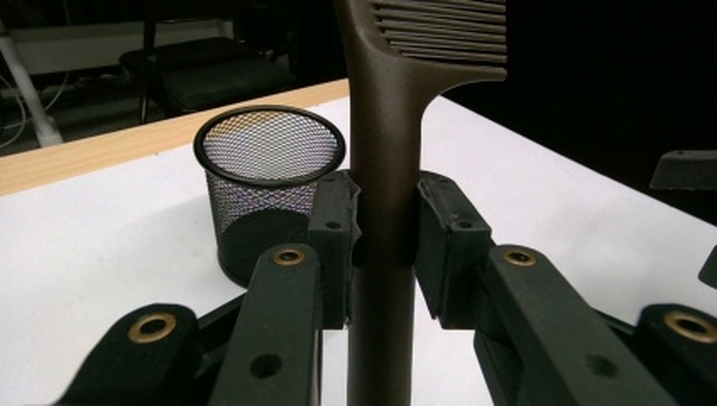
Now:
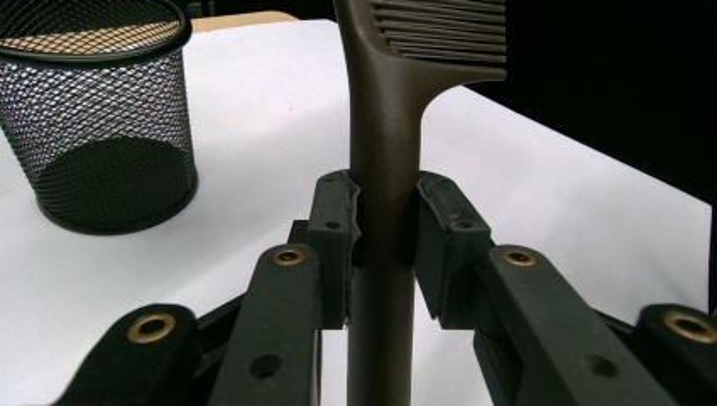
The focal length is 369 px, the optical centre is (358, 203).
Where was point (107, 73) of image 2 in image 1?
[300, 188]
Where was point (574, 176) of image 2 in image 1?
[663, 243]
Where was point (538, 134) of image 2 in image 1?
[623, 197]
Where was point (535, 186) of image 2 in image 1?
[622, 253]
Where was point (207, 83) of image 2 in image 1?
hidden
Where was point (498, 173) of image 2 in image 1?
[583, 239]
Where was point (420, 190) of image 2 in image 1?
on the gripper
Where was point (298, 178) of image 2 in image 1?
hidden
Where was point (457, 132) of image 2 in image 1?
[541, 197]
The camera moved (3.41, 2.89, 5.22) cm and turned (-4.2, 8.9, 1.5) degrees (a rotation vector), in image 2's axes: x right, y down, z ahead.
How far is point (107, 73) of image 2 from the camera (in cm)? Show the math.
In image 1: (300, 188)
Lens distortion: small
With the camera's turn undone = (300, 188) rotated by (4.2, -8.9, -1.5) degrees = (238, 162)
Shift in x = 238 − 107 = 131 px
Pixels from centre = 238 − 358 = -120 px
Depth = (focal length × move right − pixels from centre × move ahead) ÷ shift = (369 × 3.41 − (-120) × 5.22) ÷ 131 = (1258.29 − (-626.4)) ÷ 131 = 1884.69 ÷ 131 = 14.4 cm
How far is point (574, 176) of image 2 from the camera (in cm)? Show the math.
In image 1: (663, 243)
Lens distortion: small
With the camera's turn undone = (663, 243) rotated by (4.2, -8.9, -1.5) degrees = (576, 207)
Shift in y = 207 − 176 = 31 px
Pixels from centre = 207 − 203 = 4 px
Depth = (focal length × move down − pixels from centre × move ahead) ÷ shift = (369 × 2.89 − 4 × 5.22) ÷ 31 = (1066.41 − 20.88) ÷ 31 = 1045.53 ÷ 31 = 33.7 cm
